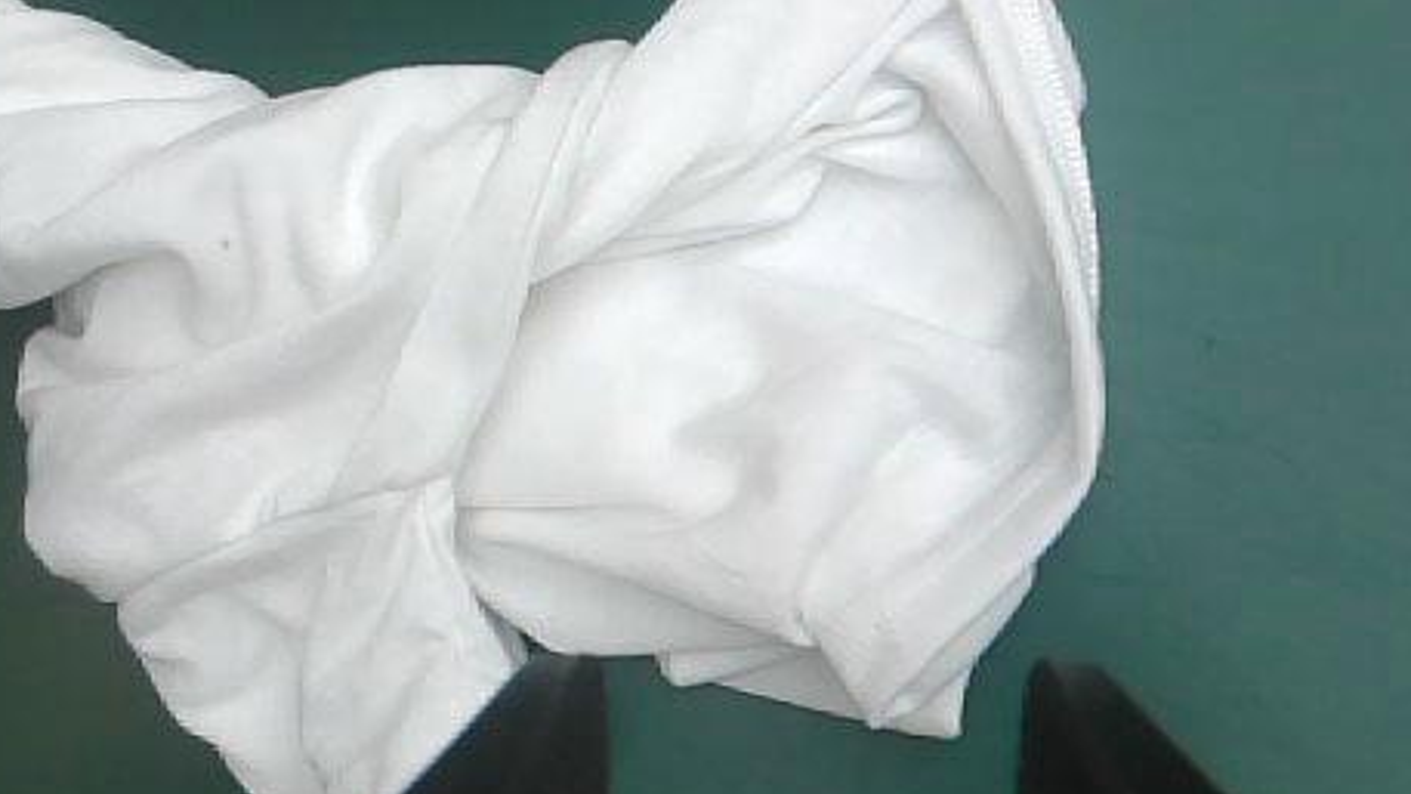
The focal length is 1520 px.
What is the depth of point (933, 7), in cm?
34.1
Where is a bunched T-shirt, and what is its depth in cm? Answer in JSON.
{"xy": [615, 347], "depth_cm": 34.2}
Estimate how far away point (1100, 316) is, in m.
0.34
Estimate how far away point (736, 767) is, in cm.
32.9
